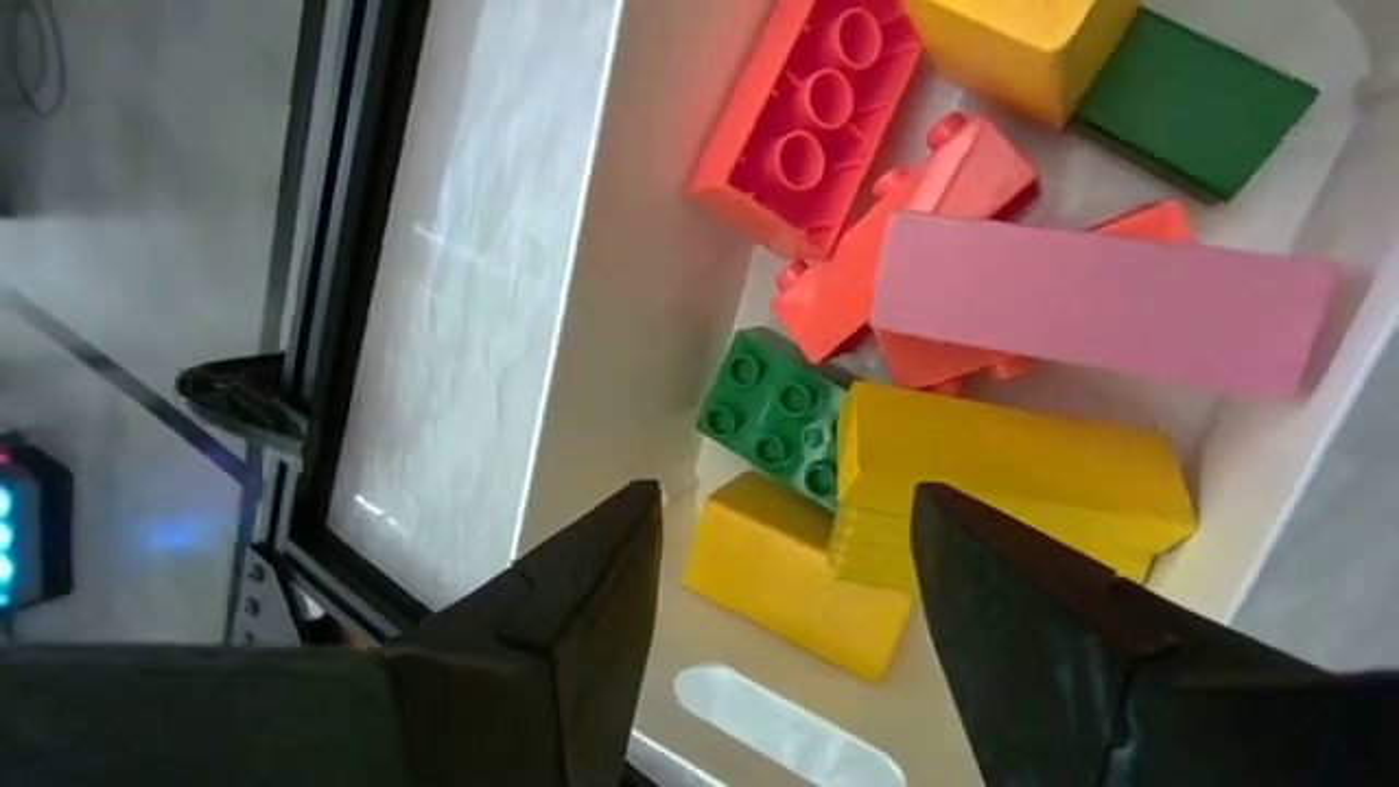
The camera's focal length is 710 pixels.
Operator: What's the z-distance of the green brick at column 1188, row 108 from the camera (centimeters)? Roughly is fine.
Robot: 15
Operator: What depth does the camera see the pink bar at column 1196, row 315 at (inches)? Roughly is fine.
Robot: 5
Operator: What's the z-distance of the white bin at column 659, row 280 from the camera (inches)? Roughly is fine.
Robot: 7
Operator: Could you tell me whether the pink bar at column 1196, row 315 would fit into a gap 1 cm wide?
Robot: no
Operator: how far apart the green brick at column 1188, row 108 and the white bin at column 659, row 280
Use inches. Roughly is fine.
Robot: 5
